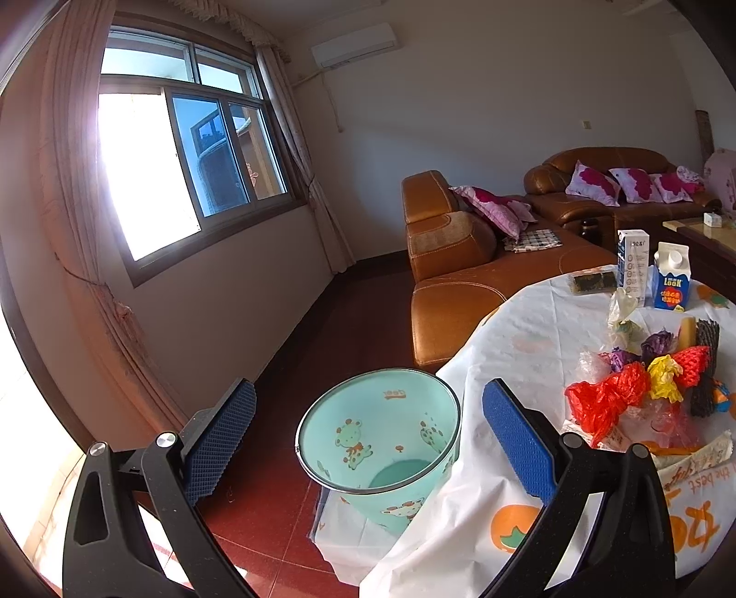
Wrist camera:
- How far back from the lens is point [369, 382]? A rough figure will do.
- Roughly 45 cm from the viewpoint.
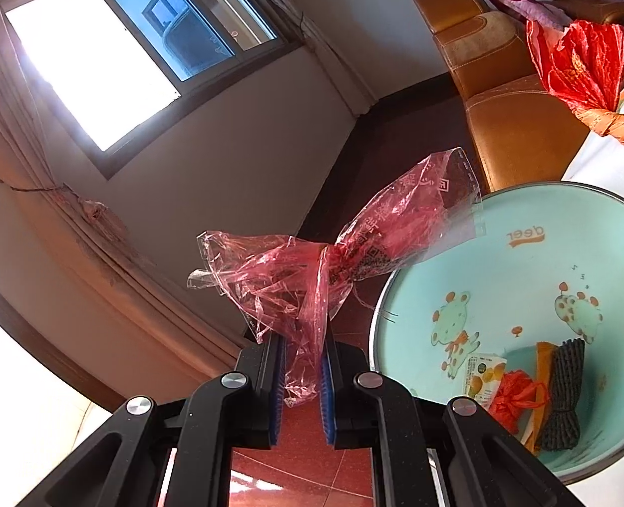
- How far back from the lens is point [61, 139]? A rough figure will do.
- Roughly 67 cm from the viewpoint.
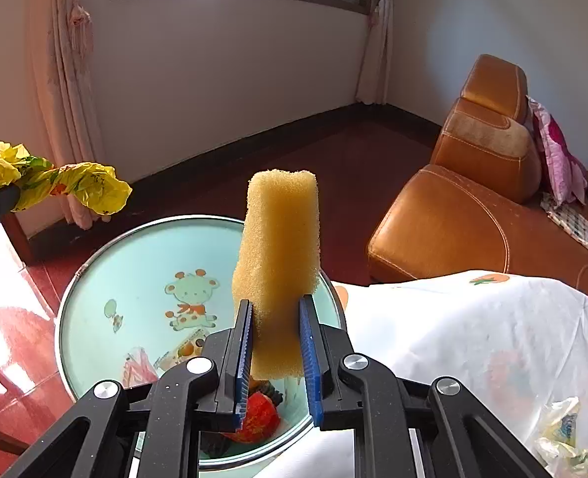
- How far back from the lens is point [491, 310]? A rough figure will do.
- Roughly 22 cm from the viewpoint.
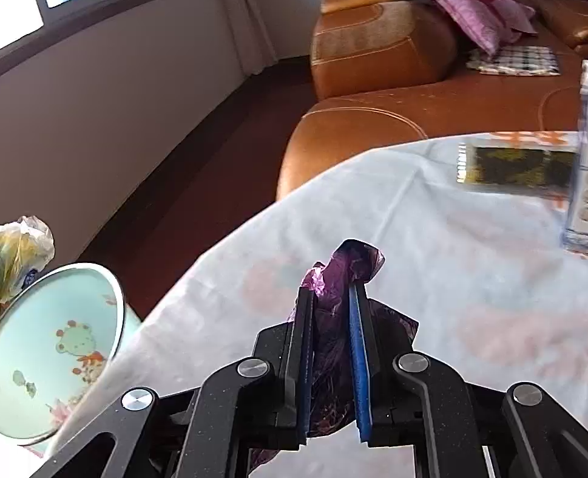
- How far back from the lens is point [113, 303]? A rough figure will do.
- Roughly 40 cm from the viewpoint.
